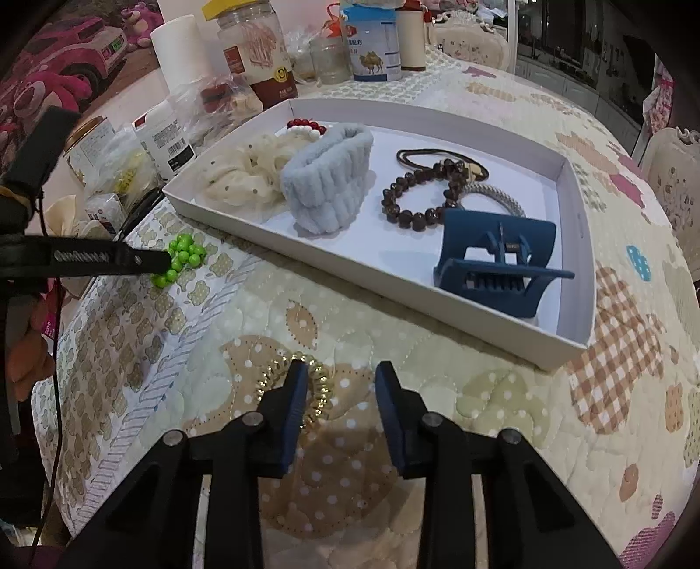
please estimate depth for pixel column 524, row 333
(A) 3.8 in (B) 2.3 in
A
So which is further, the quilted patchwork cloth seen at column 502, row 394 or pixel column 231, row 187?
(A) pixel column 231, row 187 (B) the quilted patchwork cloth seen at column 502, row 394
A
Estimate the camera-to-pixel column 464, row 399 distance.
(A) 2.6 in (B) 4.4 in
B
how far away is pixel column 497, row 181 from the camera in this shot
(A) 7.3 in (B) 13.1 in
A
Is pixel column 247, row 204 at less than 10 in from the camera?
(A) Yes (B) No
A
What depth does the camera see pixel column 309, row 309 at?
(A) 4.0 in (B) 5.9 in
B
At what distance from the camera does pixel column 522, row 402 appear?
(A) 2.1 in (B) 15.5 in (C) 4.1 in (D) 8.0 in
C
